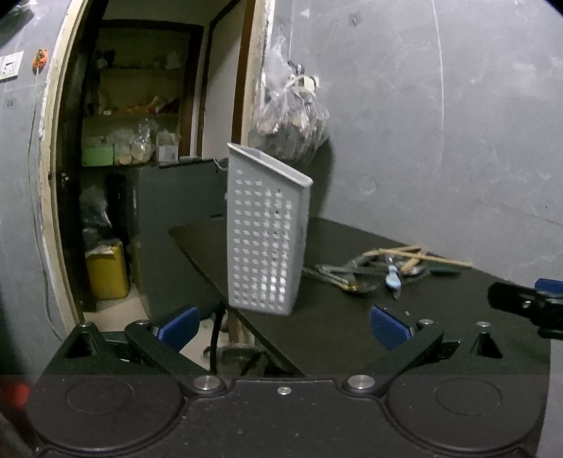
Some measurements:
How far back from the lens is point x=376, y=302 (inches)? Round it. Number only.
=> 13
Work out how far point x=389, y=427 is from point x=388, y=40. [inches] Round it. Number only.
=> 32
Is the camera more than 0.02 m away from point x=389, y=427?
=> yes
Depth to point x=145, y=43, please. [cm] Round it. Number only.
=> 143
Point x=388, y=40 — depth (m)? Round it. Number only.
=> 0.53
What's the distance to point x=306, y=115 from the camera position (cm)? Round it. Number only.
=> 66
